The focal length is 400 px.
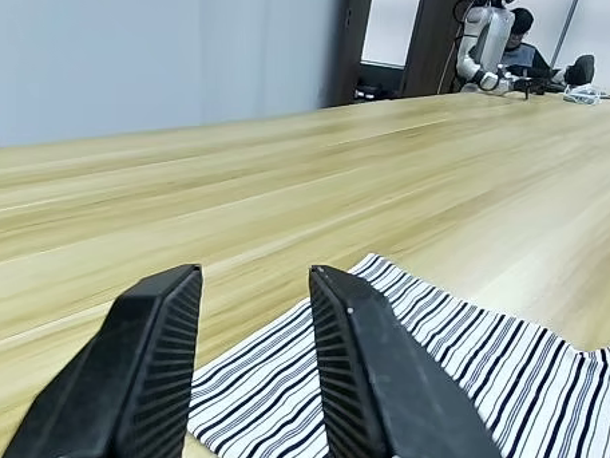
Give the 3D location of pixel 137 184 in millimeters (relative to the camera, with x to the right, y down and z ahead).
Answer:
(-256, -68, 601)

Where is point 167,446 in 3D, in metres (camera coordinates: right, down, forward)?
(-0.022, 0.036, 0.062)

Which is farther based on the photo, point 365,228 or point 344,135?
point 344,135

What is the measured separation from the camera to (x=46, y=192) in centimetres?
54.3

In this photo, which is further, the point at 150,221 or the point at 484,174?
the point at 484,174

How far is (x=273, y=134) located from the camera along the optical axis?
2.960ft

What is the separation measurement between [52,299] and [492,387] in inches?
14.96

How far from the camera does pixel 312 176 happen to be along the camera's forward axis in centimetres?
70.2

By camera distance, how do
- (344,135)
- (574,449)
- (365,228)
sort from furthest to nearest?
(344,135)
(365,228)
(574,449)

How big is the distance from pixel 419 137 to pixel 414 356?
98.5 cm

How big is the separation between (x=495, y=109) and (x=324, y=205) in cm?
101.5

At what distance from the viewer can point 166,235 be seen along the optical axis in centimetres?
48.1

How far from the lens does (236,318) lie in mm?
360

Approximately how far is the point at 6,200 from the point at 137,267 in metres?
0.252

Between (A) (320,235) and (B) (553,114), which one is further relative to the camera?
(B) (553,114)

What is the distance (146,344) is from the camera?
2.39 inches

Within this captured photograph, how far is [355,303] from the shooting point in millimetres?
71

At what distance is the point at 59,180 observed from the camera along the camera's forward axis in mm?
585

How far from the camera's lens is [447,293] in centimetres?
42.3

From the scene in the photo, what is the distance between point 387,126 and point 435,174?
326 millimetres

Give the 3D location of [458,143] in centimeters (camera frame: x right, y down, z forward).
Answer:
(34.4, -19.0, 97.1)

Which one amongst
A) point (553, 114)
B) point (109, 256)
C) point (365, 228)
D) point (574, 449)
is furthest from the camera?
point (553, 114)

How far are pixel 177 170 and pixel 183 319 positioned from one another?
2.077 ft
